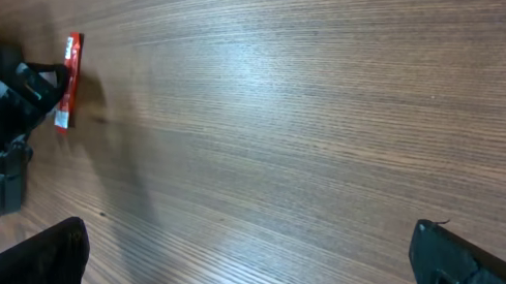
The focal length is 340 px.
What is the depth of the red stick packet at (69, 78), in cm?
54.5
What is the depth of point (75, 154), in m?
0.515
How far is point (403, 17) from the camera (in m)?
0.257
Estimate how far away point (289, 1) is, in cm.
31.1
